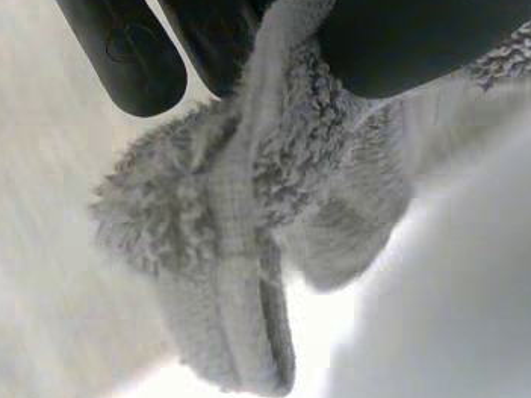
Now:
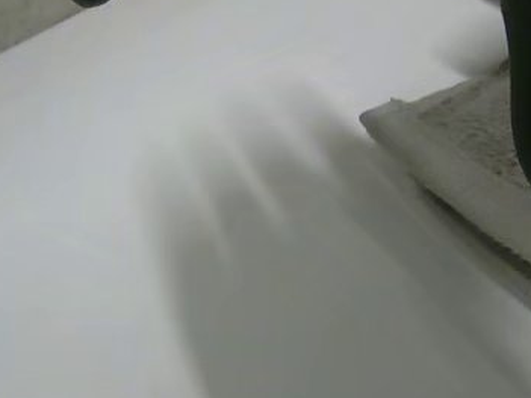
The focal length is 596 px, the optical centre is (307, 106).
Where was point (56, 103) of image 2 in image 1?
[376, 365]
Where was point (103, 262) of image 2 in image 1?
out of view
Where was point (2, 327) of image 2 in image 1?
out of view
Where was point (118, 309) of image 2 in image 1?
out of view
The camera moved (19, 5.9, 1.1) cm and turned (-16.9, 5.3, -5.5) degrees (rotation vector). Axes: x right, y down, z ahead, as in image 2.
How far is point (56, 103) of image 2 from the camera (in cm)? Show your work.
Match in image 1: (376, 365)
Lens distortion: small
Corrected for the turn = (376, 365) rotated by (16.9, -5.3, 5.5) degrees = (302, 177)
Shift in x = 302 - 56 = 246 px
Pixels from centre = 302 - 307 = -5 px
Depth = (focal length * move right - pixels from centre * move ahead) / shift = (596 * 19 - (-5) * 1.1) / 246 = (11324 - (-5.5)) / 246 = 11329.5 / 246 = 46.1 cm
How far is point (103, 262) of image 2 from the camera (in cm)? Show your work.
Match in image 1: out of view, so can't triangulate
Depth by eye ≈ 30.5 cm
